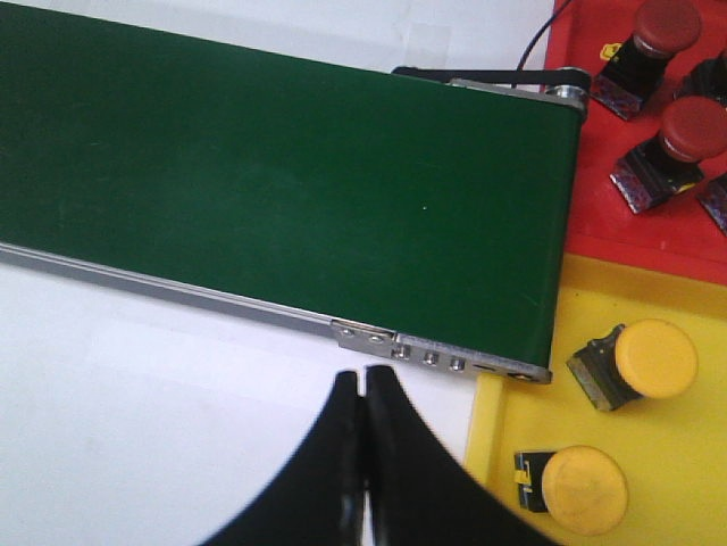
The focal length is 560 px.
**If a laser dot intended for the yellow button at <654, 353> fell on the long green conveyor belt at <361, 199>, would the dot be off to the right or left of where it should be?
A. right B. left**
B

**A puck slides from the yellow button at <654, 353> horizontally toward the right border of the image. Will it go over the image's central vertical line?
A. yes B. no**
B

